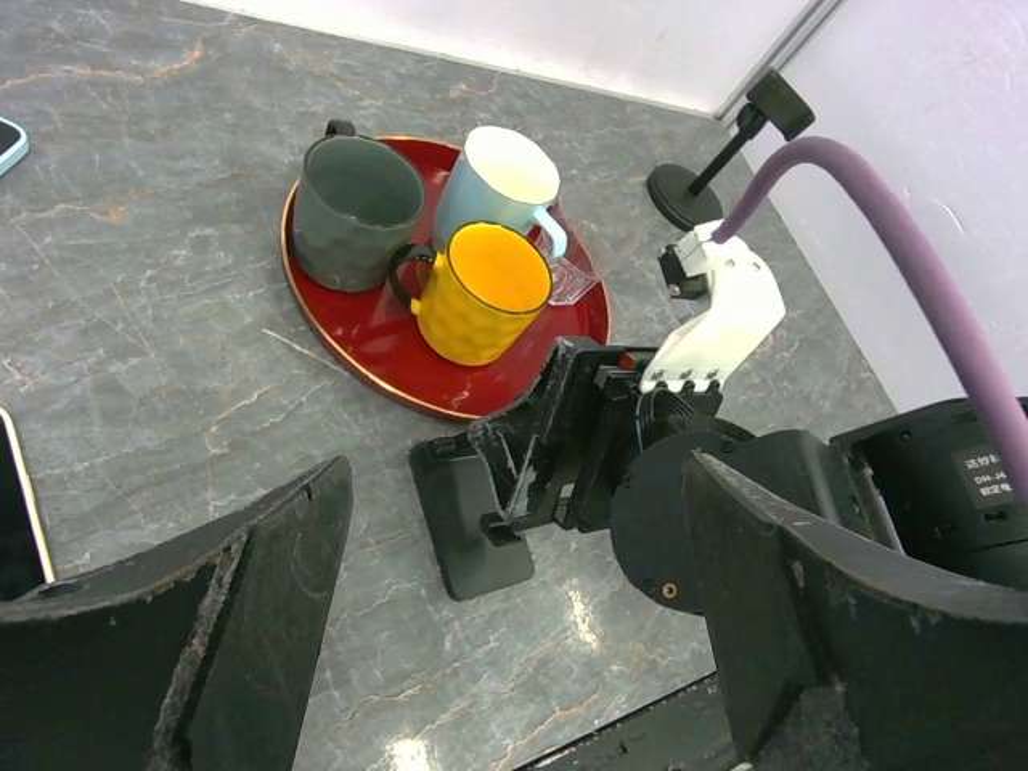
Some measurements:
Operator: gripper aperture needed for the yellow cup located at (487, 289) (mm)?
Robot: I'd put it at 110 millimetres.
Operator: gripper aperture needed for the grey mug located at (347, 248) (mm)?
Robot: I'd put it at 78 millimetres.
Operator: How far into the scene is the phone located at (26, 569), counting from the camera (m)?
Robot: Maybe 0.322 metres.
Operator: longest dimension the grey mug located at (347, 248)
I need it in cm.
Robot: 11.6 centimetres end to end.
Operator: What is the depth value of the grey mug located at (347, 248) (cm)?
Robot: Close to 45.3 centimetres.
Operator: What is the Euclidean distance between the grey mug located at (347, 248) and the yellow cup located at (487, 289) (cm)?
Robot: Around 10.5 centimetres, point to point.
